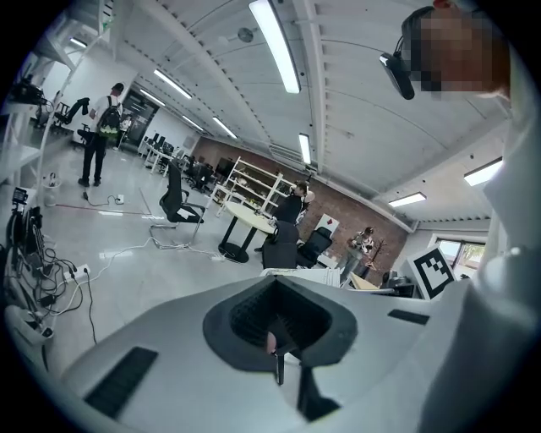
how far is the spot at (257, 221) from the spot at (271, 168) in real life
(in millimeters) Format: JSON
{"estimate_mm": 3477}
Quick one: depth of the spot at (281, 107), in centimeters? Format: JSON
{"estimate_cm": 218.6}
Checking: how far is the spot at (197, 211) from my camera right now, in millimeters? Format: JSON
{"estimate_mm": 2798}
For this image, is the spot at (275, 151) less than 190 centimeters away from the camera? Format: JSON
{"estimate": false}
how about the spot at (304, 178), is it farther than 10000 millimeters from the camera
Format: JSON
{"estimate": false}
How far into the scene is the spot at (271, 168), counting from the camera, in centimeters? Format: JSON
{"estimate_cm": 474.8}
